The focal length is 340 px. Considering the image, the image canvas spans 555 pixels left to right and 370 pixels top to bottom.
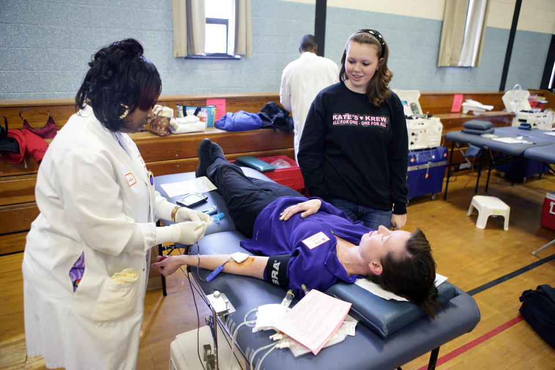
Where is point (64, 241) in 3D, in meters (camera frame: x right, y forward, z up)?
(-0.65, 1.06, -0.17)

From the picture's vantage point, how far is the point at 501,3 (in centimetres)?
549

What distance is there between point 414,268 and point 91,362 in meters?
1.11

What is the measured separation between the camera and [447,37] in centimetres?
500

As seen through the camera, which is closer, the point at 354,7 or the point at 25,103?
the point at 25,103

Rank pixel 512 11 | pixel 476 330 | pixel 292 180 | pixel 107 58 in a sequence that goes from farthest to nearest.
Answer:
pixel 512 11 > pixel 292 180 > pixel 476 330 > pixel 107 58

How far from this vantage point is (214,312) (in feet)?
3.84

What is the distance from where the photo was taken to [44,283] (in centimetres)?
108

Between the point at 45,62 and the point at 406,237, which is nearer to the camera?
the point at 406,237

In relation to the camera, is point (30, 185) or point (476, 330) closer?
point (476, 330)

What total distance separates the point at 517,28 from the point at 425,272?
6601 millimetres

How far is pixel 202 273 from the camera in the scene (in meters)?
1.45

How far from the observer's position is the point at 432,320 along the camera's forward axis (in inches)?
46.9

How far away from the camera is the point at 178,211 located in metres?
1.49

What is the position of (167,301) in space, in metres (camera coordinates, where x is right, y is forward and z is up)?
(-0.69, 2.16, -0.73)

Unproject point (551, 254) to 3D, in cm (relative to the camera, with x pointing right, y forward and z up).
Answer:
(224, 282, -57)

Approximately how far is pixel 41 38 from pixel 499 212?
14.2 feet

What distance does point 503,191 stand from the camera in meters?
4.23

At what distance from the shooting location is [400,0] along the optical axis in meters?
4.56

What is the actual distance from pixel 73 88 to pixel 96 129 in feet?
8.27

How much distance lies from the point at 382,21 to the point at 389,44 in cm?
33

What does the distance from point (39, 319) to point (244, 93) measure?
9.85ft

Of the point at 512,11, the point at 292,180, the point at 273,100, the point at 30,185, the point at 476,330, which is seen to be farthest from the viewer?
the point at 512,11
